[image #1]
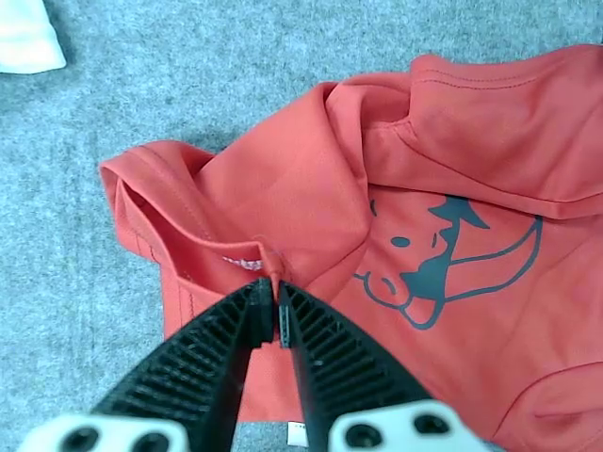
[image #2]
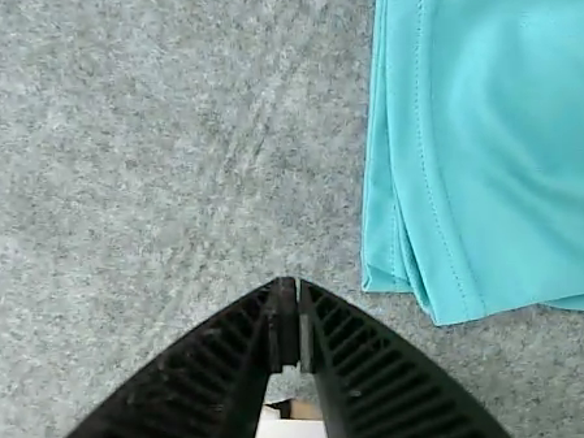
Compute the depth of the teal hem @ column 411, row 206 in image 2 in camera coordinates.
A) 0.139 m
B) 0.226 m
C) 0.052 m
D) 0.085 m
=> B
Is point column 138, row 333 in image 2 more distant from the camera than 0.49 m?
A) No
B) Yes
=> A
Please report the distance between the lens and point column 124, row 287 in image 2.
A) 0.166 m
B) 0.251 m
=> B
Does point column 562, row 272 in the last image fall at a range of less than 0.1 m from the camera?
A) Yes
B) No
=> B
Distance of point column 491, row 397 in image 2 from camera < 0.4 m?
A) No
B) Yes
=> B
